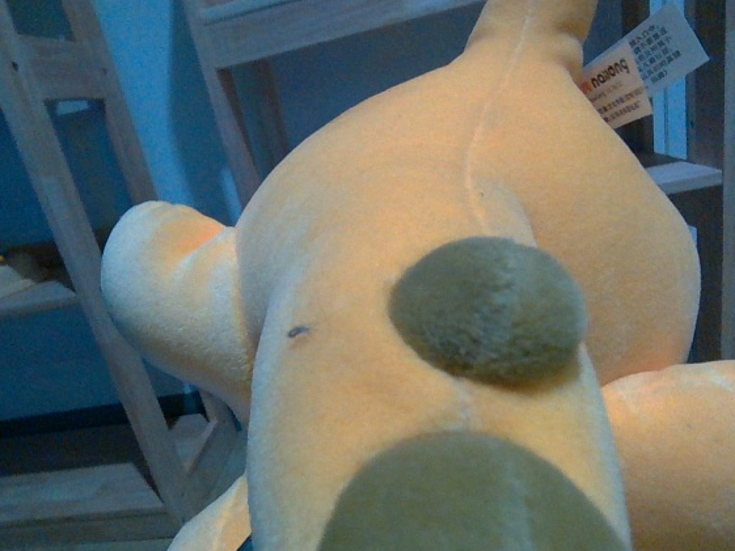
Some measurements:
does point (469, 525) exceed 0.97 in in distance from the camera Yes.
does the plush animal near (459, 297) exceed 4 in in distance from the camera No.
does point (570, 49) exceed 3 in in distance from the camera Yes.
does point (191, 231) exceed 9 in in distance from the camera No.
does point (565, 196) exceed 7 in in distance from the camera No.
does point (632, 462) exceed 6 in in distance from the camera No.
